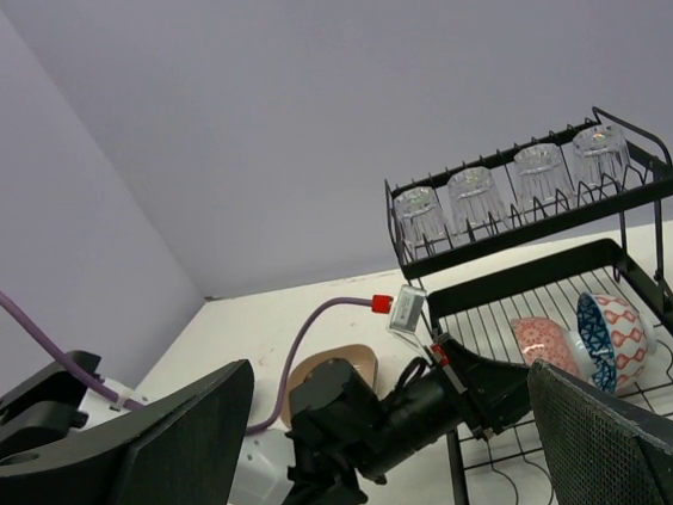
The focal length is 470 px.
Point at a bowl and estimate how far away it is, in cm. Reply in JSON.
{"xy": [618, 339], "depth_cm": 47.0}
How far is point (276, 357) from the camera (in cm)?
86.1
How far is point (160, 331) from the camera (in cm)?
107.6
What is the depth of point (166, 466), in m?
0.092
